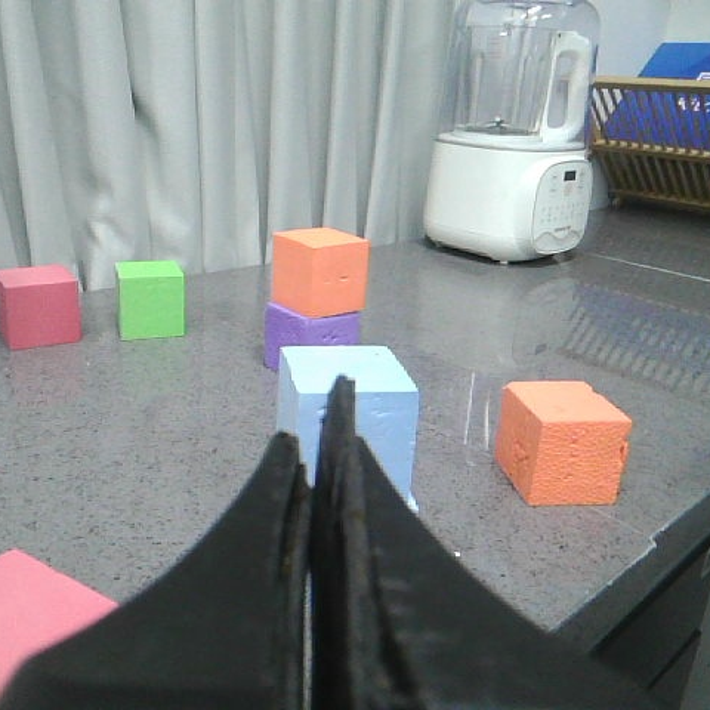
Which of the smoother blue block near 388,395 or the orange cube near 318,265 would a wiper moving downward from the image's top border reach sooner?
The orange cube.
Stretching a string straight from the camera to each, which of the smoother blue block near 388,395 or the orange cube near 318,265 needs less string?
The smoother blue block.
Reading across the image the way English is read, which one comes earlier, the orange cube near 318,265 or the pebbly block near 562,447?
The orange cube.
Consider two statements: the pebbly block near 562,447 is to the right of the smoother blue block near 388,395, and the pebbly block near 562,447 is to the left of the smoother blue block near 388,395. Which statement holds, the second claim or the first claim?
The first claim.
